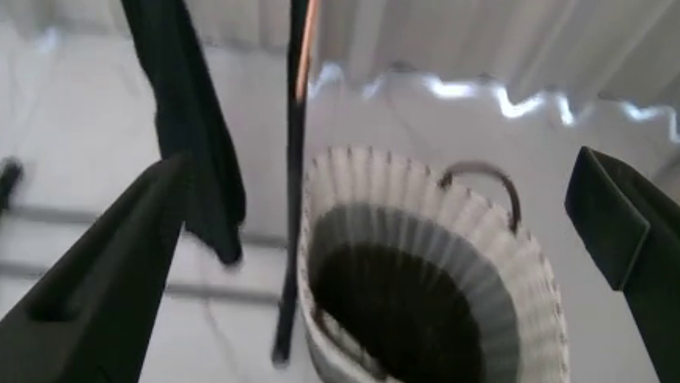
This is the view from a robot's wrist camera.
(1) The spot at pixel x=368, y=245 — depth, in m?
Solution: Its depth is about 1.10 metres.
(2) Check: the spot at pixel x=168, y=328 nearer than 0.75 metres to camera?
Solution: no
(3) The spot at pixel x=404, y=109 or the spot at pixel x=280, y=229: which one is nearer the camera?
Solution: The closer one is the spot at pixel x=280, y=229.
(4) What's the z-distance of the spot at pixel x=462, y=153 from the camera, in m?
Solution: Approximately 1.44 metres.
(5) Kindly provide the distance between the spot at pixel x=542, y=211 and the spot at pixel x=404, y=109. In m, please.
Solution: ~0.48 metres
